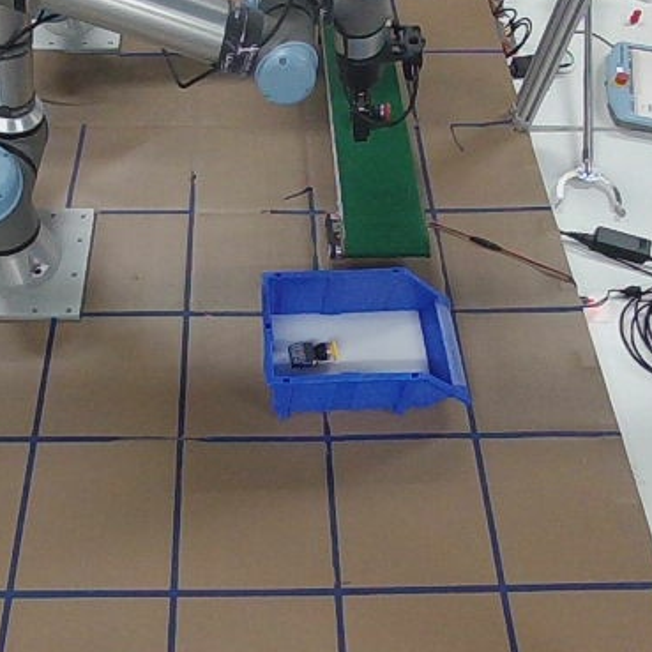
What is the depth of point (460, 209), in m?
1.295
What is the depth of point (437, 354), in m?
1.077
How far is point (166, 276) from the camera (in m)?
1.222
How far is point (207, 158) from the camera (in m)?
1.371
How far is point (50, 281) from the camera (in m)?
1.197
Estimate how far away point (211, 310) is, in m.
1.185
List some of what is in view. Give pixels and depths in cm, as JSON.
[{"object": "yellow push button", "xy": [301, 354], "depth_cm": 107.3}, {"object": "red black wire pair", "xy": [470, 237], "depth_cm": 125.8}, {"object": "white foam pad right bin", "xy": [370, 343], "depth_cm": 109.8}, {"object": "black power adapter", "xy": [631, 246], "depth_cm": 131.6}]
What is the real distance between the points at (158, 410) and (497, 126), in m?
0.951
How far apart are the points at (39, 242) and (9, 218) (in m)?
0.105
